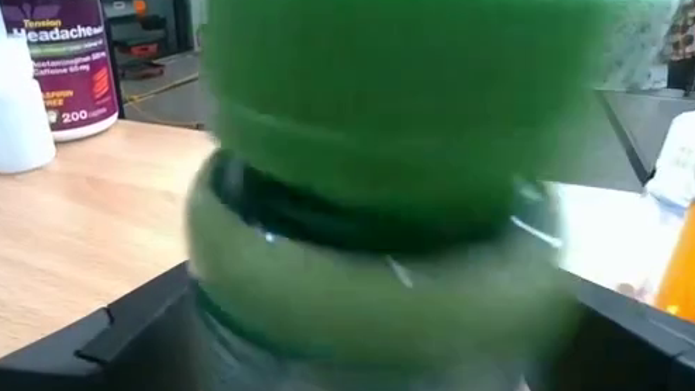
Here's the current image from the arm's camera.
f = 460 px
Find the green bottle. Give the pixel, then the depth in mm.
[396, 145], 53 millimeters
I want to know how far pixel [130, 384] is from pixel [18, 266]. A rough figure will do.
Somewhere around 120 millimeters.
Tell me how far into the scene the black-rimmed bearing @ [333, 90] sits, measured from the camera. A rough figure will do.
I can't see the black-rimmed bearing here.
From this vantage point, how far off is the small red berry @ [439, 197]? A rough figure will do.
This image doesn't seem to have a small red berry in it.
